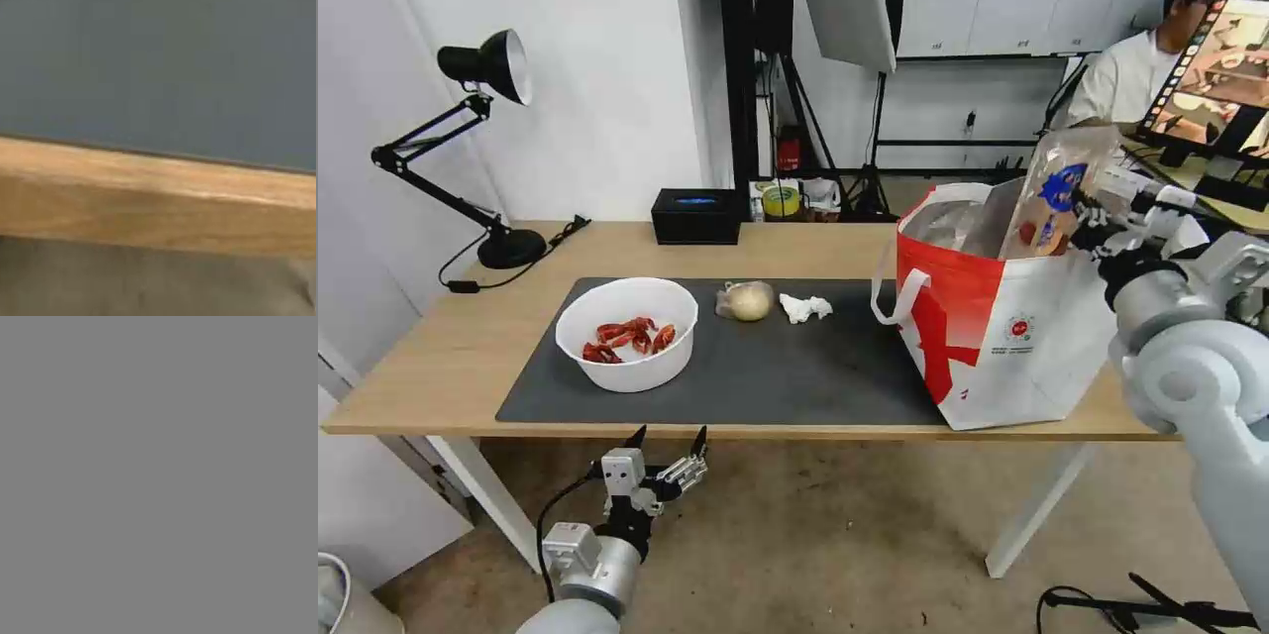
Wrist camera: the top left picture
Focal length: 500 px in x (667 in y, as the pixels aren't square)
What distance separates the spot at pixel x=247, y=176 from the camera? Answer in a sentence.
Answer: The spot at pixel x=247, y=176 lies at roughly 19.1 cm from the camera.
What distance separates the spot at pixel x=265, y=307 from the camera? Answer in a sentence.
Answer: The spot at pixel x=265, y=307 lies at roughly 121.8 cm from the camera.
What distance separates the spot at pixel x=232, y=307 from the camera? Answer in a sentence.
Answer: The spot at pixel x=232, y=307 lies at roughly 118.6 cm from the camera.
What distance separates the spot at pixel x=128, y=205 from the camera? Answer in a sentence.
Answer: The spot at pixel x=128, y=205 lies at roughly 17.4 cm from the camera.
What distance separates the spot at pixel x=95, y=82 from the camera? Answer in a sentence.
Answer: The spot at pixel x=95, y=82 lies at roughly 19.9 cm from the camera.
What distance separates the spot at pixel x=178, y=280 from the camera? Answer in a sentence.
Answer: The spot at pixel x=178, y=280 lies at roughly 118.7 cm from the camera.
